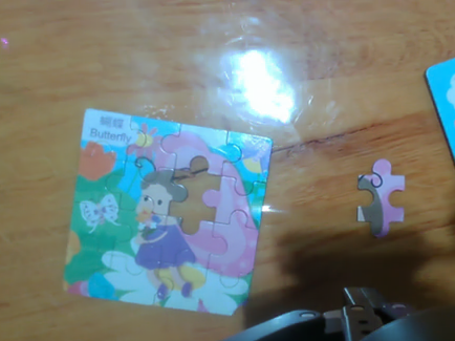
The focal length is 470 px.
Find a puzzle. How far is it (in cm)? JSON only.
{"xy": [139, 262], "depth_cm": 31.1}
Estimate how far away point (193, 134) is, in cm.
30.8
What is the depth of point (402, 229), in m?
0.317
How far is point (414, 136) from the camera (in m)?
0.314
